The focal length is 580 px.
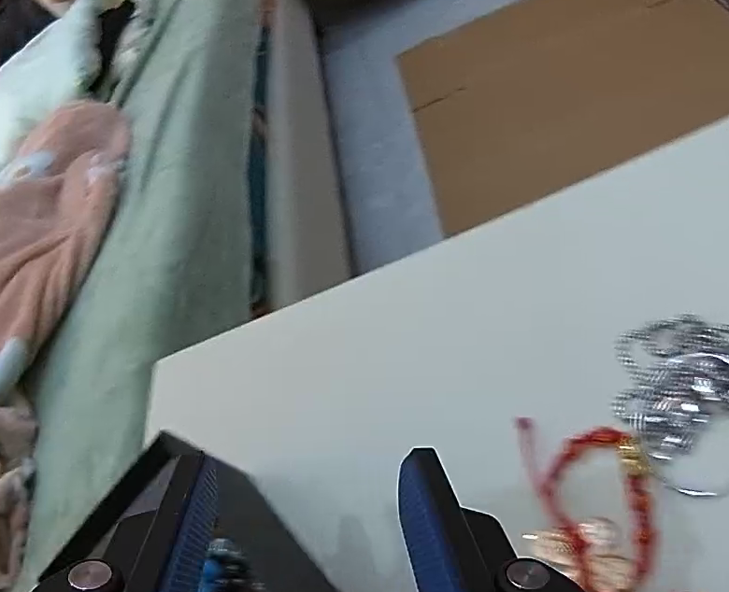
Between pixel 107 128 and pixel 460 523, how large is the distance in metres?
0.675

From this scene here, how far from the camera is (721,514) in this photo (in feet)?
0.522

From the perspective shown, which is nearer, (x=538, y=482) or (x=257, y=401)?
(x=538, y=482)

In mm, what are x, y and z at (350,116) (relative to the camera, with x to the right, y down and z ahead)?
(-27, -398, 1235)

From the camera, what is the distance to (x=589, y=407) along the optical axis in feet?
0.678

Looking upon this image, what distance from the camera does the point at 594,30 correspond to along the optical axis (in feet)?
3.228

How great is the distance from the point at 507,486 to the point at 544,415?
0.031 meters

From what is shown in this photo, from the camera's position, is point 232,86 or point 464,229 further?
point 464,229

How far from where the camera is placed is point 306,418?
0.273 m

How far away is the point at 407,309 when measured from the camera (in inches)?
10.96

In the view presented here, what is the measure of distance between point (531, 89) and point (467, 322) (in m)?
0.871

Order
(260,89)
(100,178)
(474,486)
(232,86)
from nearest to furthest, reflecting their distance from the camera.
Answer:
(474,486) < (100,178) < (232,86) < (260,89)

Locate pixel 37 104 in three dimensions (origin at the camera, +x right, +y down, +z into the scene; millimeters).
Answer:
(-467, -288, 710)

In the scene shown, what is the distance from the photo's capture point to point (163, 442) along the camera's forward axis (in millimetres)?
226

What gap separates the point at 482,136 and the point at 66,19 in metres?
0.753

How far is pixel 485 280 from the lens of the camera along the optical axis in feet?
0.865

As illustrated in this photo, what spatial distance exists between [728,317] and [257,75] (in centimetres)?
84.3

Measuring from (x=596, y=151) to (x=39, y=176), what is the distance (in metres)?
0.783

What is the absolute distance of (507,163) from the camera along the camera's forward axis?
3.032 feet

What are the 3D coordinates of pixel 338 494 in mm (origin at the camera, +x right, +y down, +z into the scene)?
(-10, 87, 242)

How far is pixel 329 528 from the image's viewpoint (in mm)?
234

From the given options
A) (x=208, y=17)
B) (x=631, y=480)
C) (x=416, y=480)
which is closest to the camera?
(x=416, y=480)
